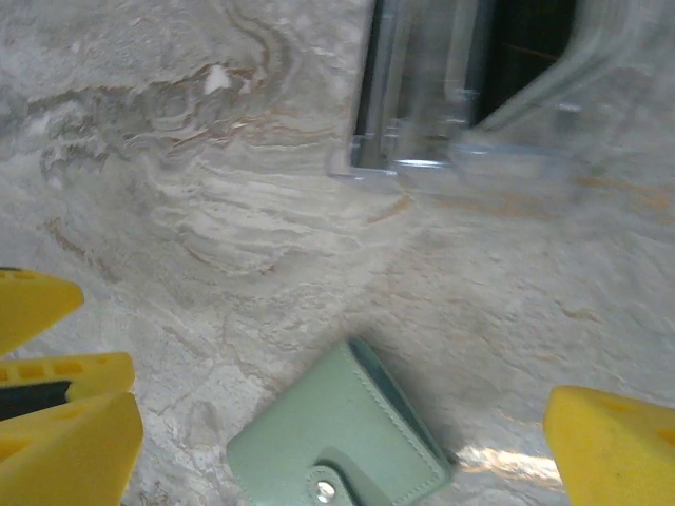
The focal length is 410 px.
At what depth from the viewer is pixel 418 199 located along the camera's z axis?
191mm

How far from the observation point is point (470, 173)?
0.588ft

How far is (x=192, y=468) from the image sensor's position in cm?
26.5

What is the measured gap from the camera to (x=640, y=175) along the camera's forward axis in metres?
0.149

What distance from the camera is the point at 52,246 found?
1.179 ft

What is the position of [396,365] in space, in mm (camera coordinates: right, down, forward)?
(27, 53, 196)

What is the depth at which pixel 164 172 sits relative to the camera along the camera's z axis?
0.283 meters

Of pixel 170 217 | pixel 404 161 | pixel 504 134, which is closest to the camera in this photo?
pixel 504 134

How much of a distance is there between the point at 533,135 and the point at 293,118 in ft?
0.407

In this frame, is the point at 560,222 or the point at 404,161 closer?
the point at 560,222

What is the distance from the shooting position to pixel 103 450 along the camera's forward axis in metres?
0.082

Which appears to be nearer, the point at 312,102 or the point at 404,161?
the point at 404,161

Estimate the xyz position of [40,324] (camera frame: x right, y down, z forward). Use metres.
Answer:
(-0.177, 0.042, 0.241)

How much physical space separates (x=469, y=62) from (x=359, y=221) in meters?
0.087

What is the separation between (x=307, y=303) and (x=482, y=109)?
127 mm

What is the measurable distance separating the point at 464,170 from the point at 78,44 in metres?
0.346

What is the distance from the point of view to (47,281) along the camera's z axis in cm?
24.0

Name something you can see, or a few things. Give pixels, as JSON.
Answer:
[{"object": "clear plastic stand", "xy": [464, 158]}]
